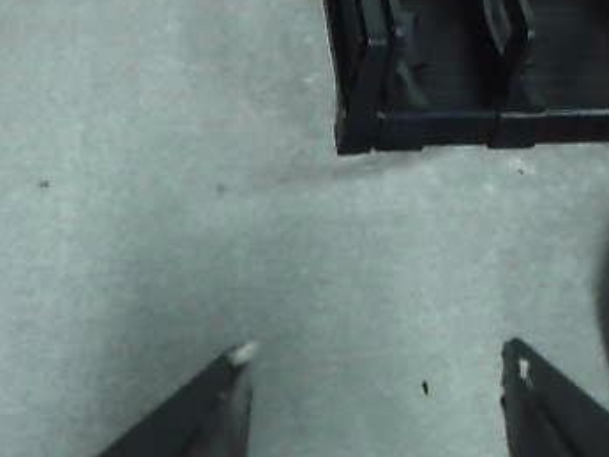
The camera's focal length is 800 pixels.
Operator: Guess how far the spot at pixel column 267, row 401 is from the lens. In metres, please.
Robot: Approximately 0.314 metres
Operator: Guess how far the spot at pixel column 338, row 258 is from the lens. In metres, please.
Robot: Approximately 0.346 metres
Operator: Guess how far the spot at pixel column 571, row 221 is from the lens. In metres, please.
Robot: Approximately 0.370 metres
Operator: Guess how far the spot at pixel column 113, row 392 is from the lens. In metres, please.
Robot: Approximately 0.310 metres
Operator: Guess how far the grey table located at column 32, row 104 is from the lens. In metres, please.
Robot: Approximately 0.366 metres
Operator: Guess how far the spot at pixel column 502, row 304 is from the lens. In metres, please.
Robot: Approximately 0.345 metres
